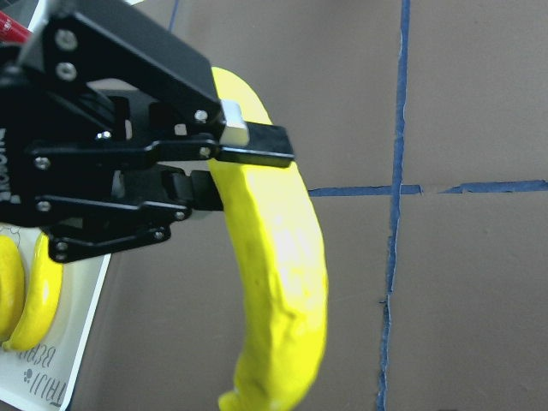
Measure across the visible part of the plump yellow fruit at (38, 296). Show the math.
Physical size ≈ 4.6 cm
Endpoints: (27, 293), (57, 302)
Size in the image = √((57 − 27)² + (302 − 293)²) = 31 px
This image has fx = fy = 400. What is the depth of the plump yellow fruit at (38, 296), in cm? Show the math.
Depth = focal length × physical size ÷ size in the image = 400 × 4.6 ÷ 31 = 59.4 cm
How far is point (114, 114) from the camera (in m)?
0.154
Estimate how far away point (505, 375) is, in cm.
30.9
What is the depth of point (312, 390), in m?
0.376
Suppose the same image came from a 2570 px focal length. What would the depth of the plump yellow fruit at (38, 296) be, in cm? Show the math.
Depth = focal length × physical size ÷ size in the image = 2570 × 4.6 ÷ 31 = 381.4 cm
